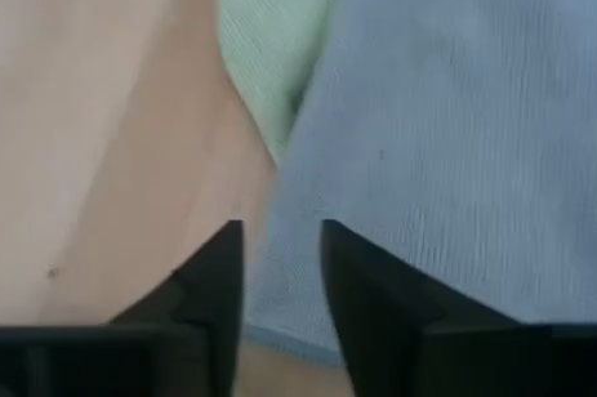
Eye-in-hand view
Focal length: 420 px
**Distance between end-effector fingertips and the grey cloth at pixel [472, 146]? In inches, please.**
3.9 inches

